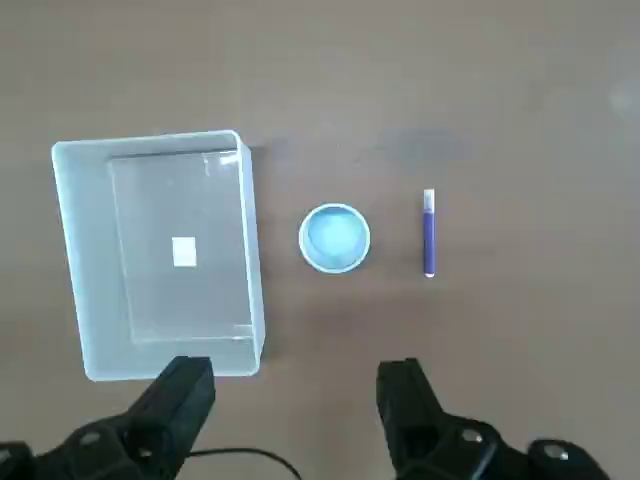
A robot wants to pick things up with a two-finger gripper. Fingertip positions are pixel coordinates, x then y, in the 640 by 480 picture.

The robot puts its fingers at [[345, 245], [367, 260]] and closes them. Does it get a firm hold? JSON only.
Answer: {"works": true}

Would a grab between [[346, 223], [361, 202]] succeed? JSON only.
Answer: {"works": true}

